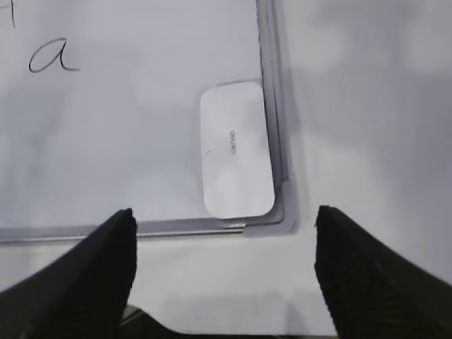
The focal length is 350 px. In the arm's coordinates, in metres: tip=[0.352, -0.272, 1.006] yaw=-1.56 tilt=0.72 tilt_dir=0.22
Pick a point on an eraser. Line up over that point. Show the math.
Eraser: pixel (235, 149)
Spot straight below the gripper: (261, 245)
Gap right in the image ≈ -0.017 m
Gap up in the image ≈ 0.081 m
Image right, in the arm's axes = (cos(yaw), sin(yaw)) = (cos(-1.56), sin(-1.56)) = (0.011, -1.000)
Image up, in the arm's axes = (-sin(yaw), cos(yaw)) = (1.000, 0.011)
Move = gap right * image right + gap up * image up = -0.017 * (0.011, -1.000) + 0.081 * (1.000, 0.011) = (0.081, 0.018) m
New position = tip + move = (0.352, -0.272) + (0.081, 0.018) = (0.433, -0.254) m
Distance to move = sqrt(0.081^2 + 0.018^2) = 0.083 m
Lined up before moving (within 0.02 m)? 0.083 >= 0.02, so no
